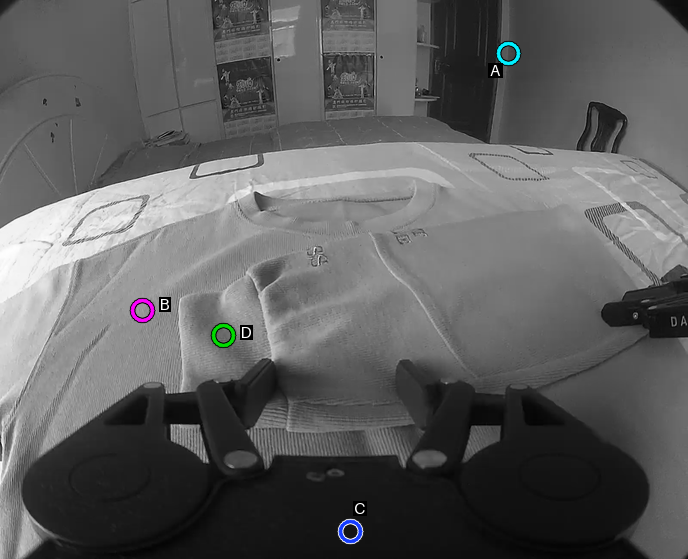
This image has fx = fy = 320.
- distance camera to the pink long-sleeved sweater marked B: 0.19 metres
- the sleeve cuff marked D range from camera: 0.18 metres
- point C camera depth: 0.04 metres
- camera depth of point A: 2.26 metres
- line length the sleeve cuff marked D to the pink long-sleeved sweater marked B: 0.07 metres
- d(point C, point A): 3.78 metres
